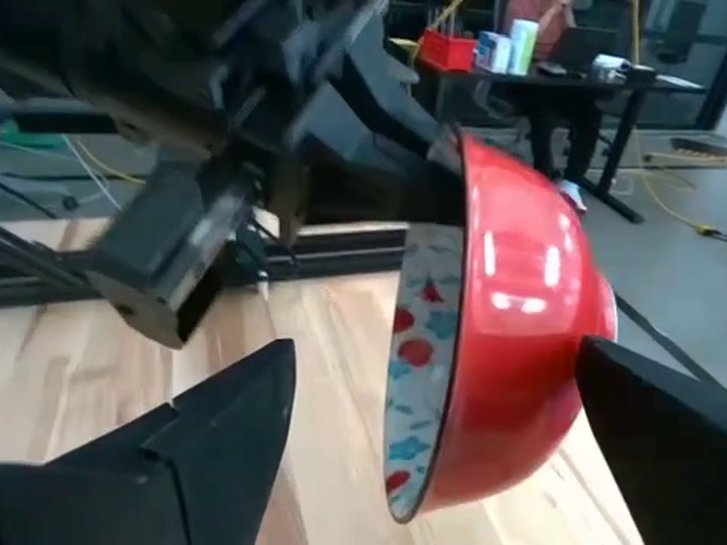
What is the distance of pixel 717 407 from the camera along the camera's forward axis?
67 millimetres

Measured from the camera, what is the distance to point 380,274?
2.165ft

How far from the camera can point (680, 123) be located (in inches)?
157.63

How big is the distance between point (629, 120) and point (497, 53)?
1102 mm

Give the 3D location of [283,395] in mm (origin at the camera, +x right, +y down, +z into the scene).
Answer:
(-15, 24, 96)

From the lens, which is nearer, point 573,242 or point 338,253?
point 573,242

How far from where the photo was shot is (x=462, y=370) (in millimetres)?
101

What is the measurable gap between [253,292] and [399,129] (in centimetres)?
45.4

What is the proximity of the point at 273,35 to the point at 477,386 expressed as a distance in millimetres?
123

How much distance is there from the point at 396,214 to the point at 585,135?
311.9 centimetres

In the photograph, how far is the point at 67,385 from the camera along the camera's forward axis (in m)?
0.456

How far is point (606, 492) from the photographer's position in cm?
39.8

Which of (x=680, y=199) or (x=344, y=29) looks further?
(x=680, y=199)

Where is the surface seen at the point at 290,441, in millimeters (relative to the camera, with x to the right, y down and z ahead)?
(-62, 144, 422)

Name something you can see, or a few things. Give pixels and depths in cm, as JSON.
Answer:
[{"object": "bowl", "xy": [511, 333], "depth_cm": 10.3}]

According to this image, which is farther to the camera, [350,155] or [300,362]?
[300,362]

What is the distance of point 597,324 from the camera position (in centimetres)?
11.2

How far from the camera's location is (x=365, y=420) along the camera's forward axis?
1.473 feet
